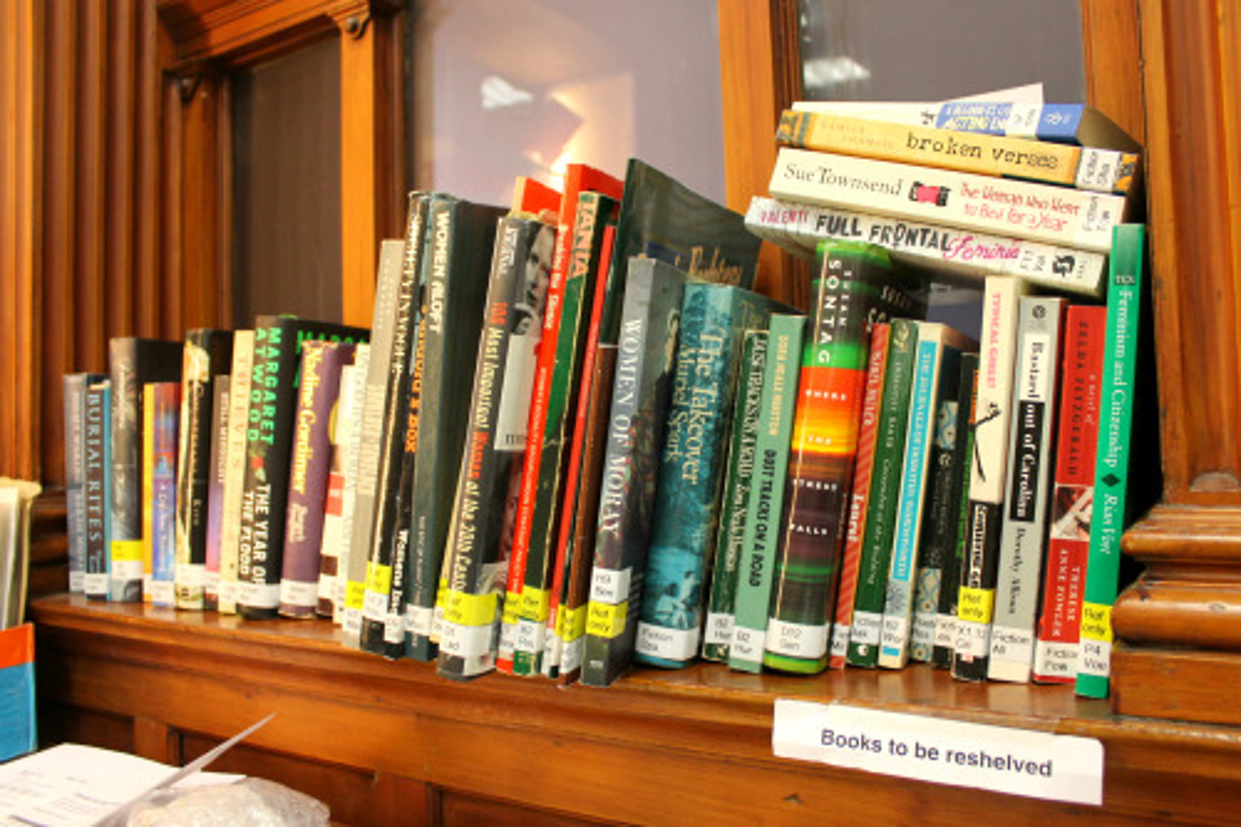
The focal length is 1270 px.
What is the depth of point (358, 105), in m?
0.99
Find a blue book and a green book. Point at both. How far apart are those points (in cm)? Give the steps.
Blue book: pixel (696, 468), depth ≈ 64.2 cm
Green book: pixel (1113, 458), depth ≈ 57.0 cm
Offset in the image plane ≈ 18.3 cm
Depth offset = 64.2 − 57.0 = 7.2 cm
Distance = √(offset in the image plane² + depth offset²) = √(18.3² + 7.2²) = 19.7 cm
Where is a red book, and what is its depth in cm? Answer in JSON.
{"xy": [542, 388], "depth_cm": 65.3}
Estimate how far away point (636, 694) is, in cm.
63.4
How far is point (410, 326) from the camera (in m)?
0.69
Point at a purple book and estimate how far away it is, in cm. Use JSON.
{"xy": [311, 473], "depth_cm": 77.5}
